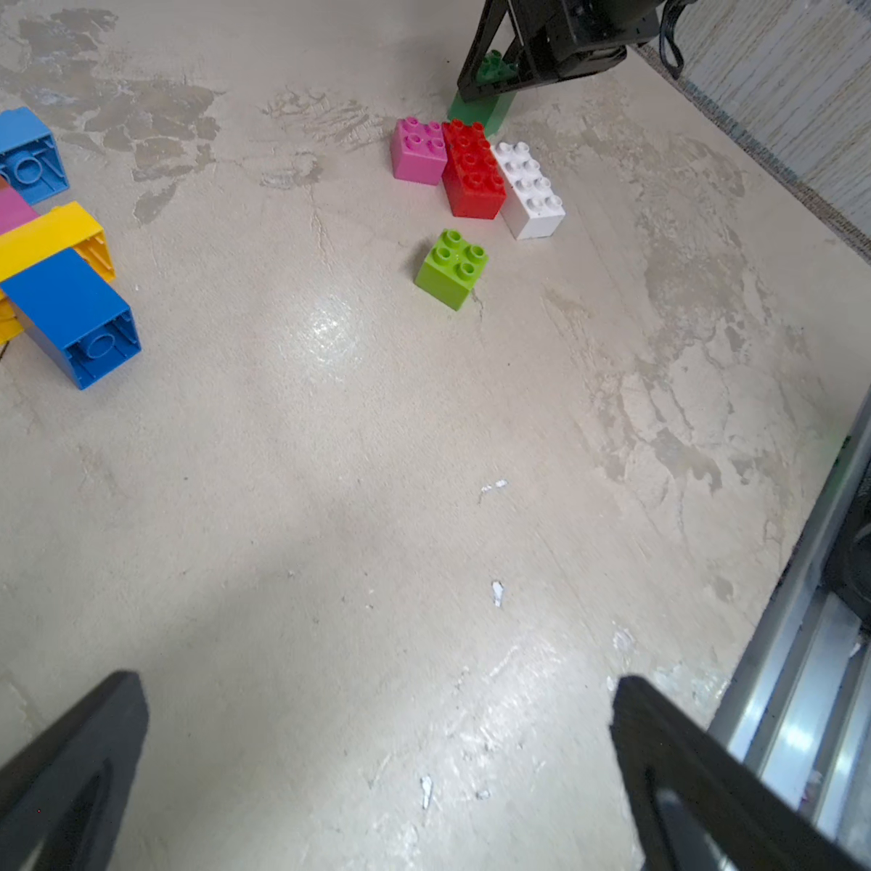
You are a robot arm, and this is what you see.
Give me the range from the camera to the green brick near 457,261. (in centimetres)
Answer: 28.0 cm
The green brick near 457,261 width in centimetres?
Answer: 2.9 cm
